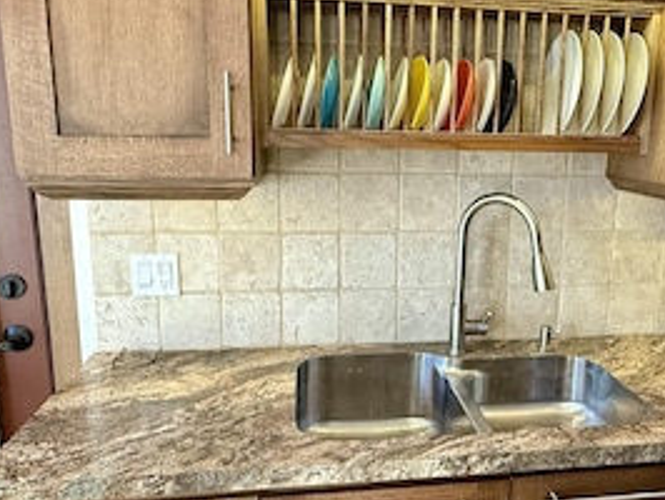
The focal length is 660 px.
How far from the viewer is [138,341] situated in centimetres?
176

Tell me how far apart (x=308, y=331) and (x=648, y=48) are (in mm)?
1089

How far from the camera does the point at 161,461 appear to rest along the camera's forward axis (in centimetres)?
121

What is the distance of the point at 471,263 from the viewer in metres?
1.77

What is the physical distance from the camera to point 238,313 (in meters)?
1.76

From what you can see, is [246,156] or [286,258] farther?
[286,258]

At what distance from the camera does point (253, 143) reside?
4.47 ft

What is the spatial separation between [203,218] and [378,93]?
57cm

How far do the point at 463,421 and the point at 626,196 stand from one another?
0.79 meters

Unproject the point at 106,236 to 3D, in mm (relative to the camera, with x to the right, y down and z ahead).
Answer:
(-531, -31, 1709)

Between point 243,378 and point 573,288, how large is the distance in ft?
3.06

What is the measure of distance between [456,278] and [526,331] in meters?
0.34

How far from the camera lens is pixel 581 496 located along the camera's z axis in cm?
123

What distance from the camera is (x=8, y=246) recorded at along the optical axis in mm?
1901

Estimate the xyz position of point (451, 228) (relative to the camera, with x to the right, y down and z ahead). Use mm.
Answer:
(331, -56, 1748)

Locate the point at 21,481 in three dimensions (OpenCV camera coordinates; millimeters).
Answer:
(-497, 382, 1167)

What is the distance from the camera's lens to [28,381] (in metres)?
1.97

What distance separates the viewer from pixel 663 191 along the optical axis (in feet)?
4.69

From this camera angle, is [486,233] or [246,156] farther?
[486,233]

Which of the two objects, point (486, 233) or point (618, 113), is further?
point (486, 233)

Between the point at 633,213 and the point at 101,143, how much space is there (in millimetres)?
1359
